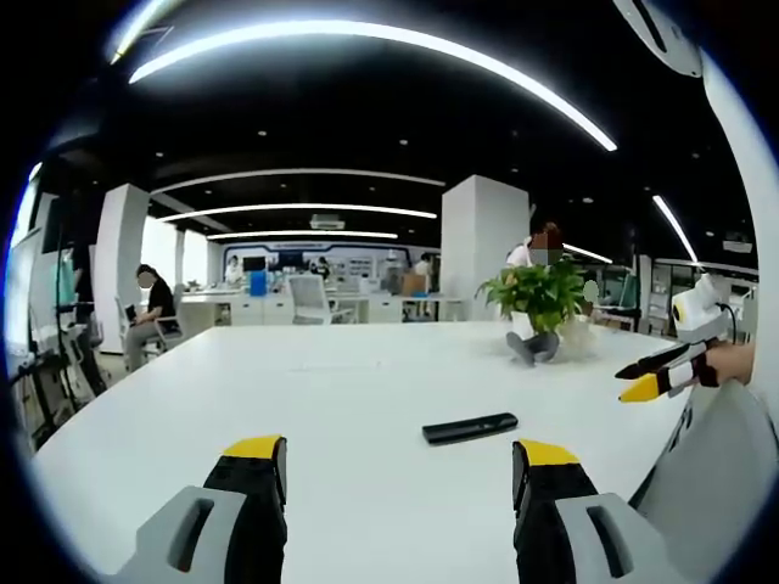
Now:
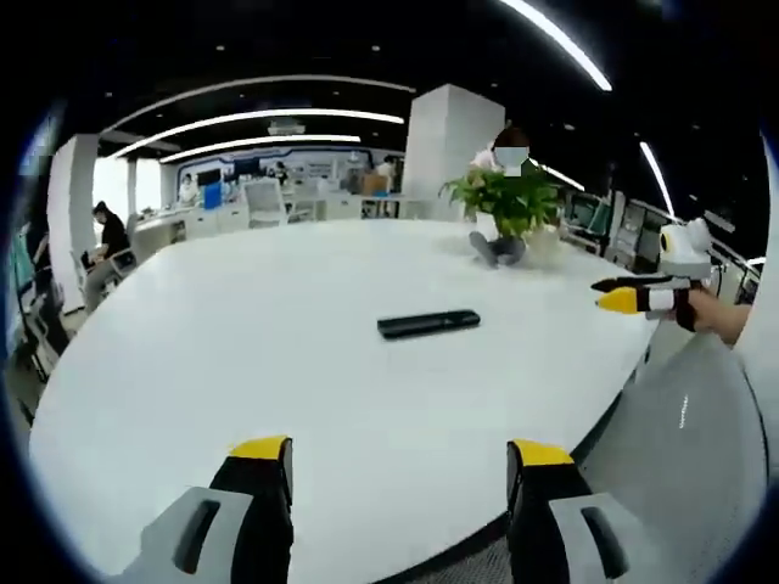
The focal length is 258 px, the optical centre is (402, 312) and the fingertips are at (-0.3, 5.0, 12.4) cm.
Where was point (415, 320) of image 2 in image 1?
[458, 426]
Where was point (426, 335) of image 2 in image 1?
[467, 440]
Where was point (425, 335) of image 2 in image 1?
[466, 440]
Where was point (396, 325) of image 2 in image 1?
[439, 431]
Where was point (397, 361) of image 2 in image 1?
[438, 468]
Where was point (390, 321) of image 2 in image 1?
[433, 427]
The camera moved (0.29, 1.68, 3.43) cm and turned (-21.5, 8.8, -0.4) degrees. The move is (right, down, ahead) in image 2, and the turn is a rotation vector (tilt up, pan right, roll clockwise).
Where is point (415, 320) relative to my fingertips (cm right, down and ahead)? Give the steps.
Match in image 1: (458, 426)
Lens distortion: small
Without the rotation = (458, 426) rotated by (21.5, -8.8, 0.4) degrees = (414, 321)
Disparity in x = 414 - 415 = -1 px, too small to triangulate
Depth ≈ 35.3 cm
Right of the camera = (x - centre x) × depth / focal length = (415 - 402) × 35.3 / 258 = 1.8 cm
Down from the camera = (y - centre y) × depth / focal length = (320 - 312) × 35.3 / 258 = 1.1 cm
Offset = (right, down, depth) - fingertips = (1.8, 1.1, 35.3) - (-0.3, 5.0, 12.4) = (2.1, -3.9, 22.9) cm
Between the fingers? no
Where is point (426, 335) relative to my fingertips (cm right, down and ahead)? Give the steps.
Match in image 1: (467, 440)
Lens distortion: too large to triangulate
Depth ≈ 34.5 cm
Right of the camera = (x - centre x) × depth / focal length = (426 - 402) × 34.5 / 258 = 3.2 cm
Down from the camera = (y - centre y) × depth / focal length = (335 - 312) × 34.5 / 258 = 3.1 cm
Offset = (right, down, depth) - fingertips = (3.2, 3.1, 34.5) - (-0.3, 5.0, 12.4) = (3.5, -1.9, 22.1) cm
Between the fingers? no
